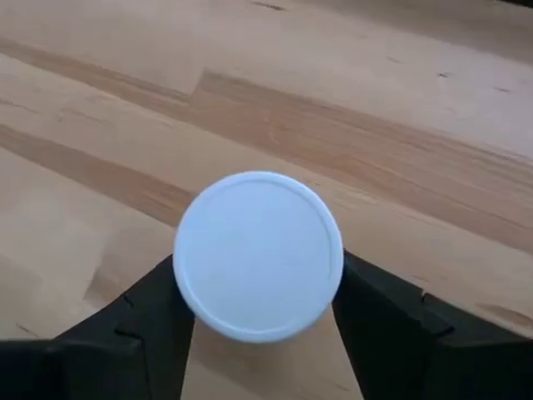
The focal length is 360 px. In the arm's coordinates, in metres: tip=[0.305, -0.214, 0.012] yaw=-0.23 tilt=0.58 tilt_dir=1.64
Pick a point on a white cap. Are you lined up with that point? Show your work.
White cap: at (257, 260)
Spot straight below the gripper: (267, 261)
Offset right in the image ~ 0.001 m
Offset up in the image ~ -0.001 m
Image right, in the arm's axes = (cos(yaw), sin(yaw)) = (cos(-0.23), sin(-0.23)) = (0.974, -0.228)
Image up, in the arm's axes = (-sin(yaw), cos(yaw)) = (0.228, 0.974)
Move = offset right * image right + offset up * image up = 0.001 * (0.974, -0.228) + (-0.001) * (0.228, 0.974) = (0.001, -0.001) m
Target = tip + move = (0.305, -0.214) + (0.001, -0.001) = (0.306, -0.215) m
Distance to move = sqrt(0.001**2 + (-0.001)**2) = 0.001 m
Lined up (within 0.02 m)? 0.001 < 0.02, so yes
